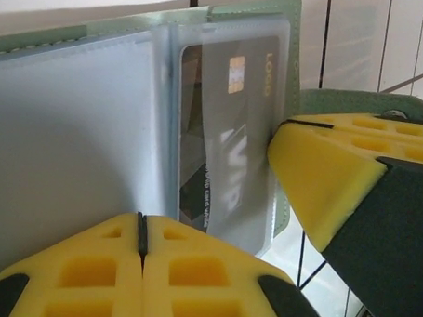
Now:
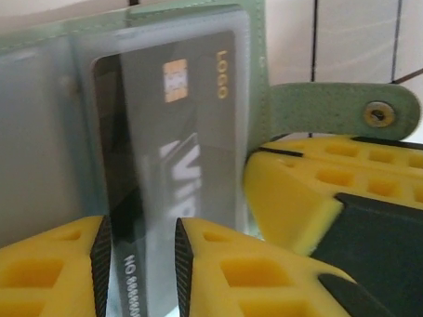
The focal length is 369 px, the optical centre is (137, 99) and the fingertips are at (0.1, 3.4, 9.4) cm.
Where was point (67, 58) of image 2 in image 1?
[165, 43]
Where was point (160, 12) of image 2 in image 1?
[231, 13]
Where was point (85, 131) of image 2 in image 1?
[170, 112]
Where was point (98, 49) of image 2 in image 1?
[187, 38]
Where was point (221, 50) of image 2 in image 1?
[269, 52]
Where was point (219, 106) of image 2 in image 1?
[264, 102]
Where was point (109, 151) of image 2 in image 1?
[185, 132]
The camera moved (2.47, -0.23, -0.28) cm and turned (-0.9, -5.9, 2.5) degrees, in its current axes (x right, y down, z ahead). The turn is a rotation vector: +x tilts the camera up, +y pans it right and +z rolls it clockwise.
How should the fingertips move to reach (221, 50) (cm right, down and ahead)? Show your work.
In image 1: (269, 52)
Lens distortion: small
Without the rotation = (269, 52) rotated by (0.9, 5.9, -2.5) degrees = (312, 37)
Shift in x = 312 - 221 = 91 px
Pixels from centre = 312 - 137 = 175 px
Depth = (focal length × move right - pixels from centre × move ahead) / shift = (369 × 2.47 - 175 × (-0.28)) / 91 = (911.43 - (-49)) / 91 = 960.43 / 91 = 10.6 cm
Right of the camera = (x - centre x) × depth / focal length = (221 - 137) × 10.6 / 369 = 2.4 cm
Down from the camera = (y - centre y) × depth / focal length = (50 - 99) × 10.6 / 369 = -1.4 cm
Offset = (right, down, depth) - fingertips = (2.4, -1.4, 10.6) - (0.1, 3.4, 9.4) = (2.3, -4.8, 1.2) cm
Would closing now pinch that exact spot? no
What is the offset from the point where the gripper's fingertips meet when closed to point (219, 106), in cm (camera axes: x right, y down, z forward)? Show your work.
In image 1: (264, 102)
Lens distortion: small
Without the rotation = (264, 102) rotated by (0.9, 5.9, -2.5) degrees = (308, 90)
Shift in x = 308 - 219 = 89 px
Pixels from centre = 308 - 137 = 171 px
Depth = (focal length × move right - pixels from centre × move ahead) / shift = (369 × 2.47 - 171 × (-0.28)) / 89 = (911.43 - (-47.88)) / 89 = 959.31 / 89 = 10.8 cm
Right of the camera = (x - centre x) × depth / focal length = (219 - 137) × 10.8 / 369 = 2.4 cm
Down from the camera = (y - centre y) × depth / focal length = (106 - 99) × 10.8 / 369 = 0.2 cm
Offset = (right, down, depth) - fingertips = (2.4, 0.2, 10.8) - (0.1, 3.4, 9.4) = (2.3, -3.2, 1.4) cm
Would closing now pinch that exact spot? no
